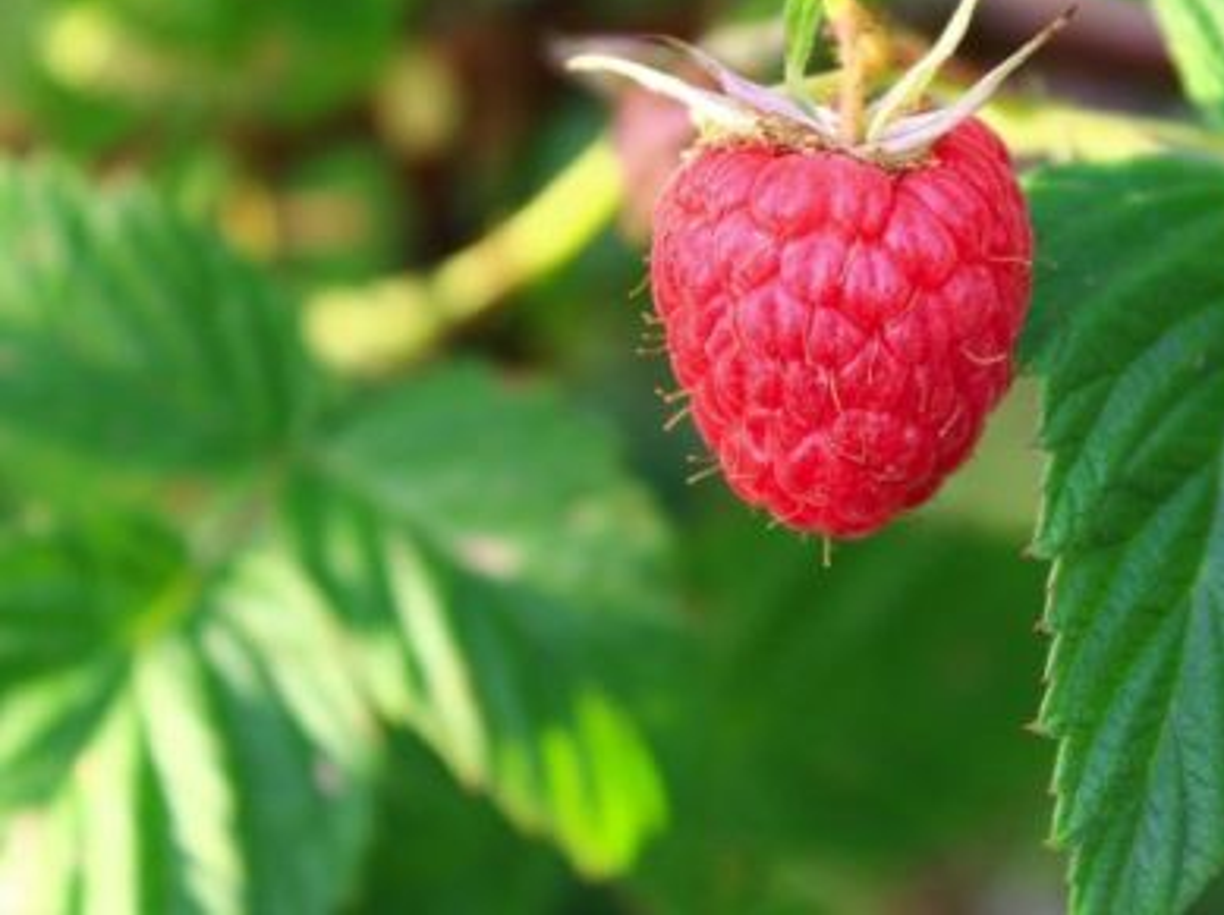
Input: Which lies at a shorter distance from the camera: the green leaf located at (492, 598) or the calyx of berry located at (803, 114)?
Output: the calyx of berry
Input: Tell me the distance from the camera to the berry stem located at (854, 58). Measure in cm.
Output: 20.3 cm
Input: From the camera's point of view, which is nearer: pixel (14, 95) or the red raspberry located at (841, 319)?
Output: the red raspberry located at (841, 319)
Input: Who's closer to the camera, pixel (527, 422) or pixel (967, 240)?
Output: pixel (967, 240)
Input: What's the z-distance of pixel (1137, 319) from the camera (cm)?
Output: 21.9 cm
